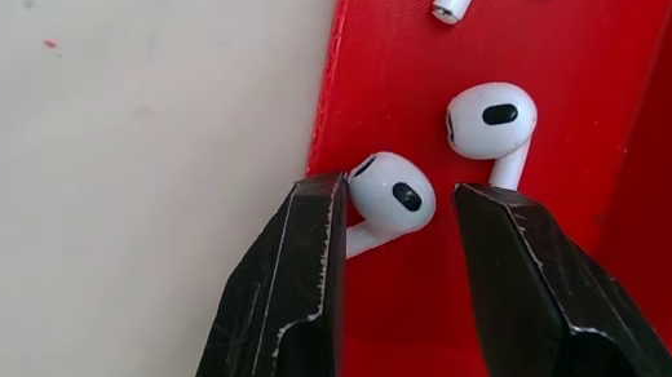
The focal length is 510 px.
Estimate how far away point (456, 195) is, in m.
0.11
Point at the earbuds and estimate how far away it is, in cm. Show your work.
Pixel: (392, 194)
Edge pixels: (364, 160), (396, 238)
Apparent span = √((396 - 364)² + (238 - 160)²) = 84 px
True span ≈ 1.7 cm
Distance = focal length · true span / apparent span = 510 · 1.7 / 84 = 10.3 cm
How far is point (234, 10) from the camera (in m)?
0.10
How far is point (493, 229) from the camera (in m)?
0.08
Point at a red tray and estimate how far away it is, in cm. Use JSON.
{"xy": [657, 72], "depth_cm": 11.1}
